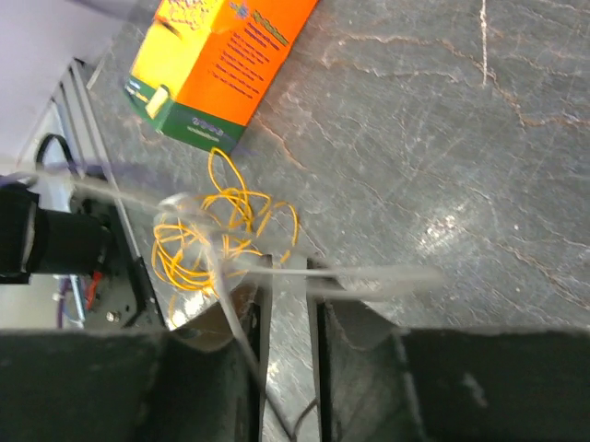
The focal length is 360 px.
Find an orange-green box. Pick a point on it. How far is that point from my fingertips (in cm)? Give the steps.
Where the fingertips would meet: pixel (287, 265), depth ≈ 14.9 cm
Orange-green box: pixel (209, 59), depth ≈ 23.2 cm
Ahead = object depth - fingertip depth = 23.2 - 14.9 = 8.3 cm
Right of the fingertips ≈ -5.2 cm
Down from the fingertips ≈ -12.3 cm
Distance = √(ahead² + right² + down²) = √(8.3² + (-5.2)² + (-12.3)²) = 15.7 cm
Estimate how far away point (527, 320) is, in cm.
16.1
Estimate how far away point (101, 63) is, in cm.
46.2
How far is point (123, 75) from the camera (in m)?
0.42
